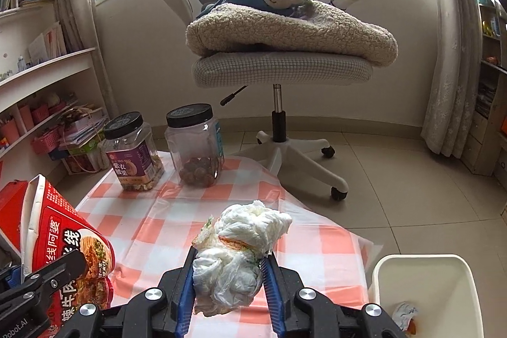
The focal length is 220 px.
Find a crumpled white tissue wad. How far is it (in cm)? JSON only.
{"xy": [239, 251], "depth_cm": 9.9}
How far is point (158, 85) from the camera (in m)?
1.167
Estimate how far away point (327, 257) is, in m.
0.303
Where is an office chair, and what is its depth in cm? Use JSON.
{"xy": [283, 67], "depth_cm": 40.0}
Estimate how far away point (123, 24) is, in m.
0.901
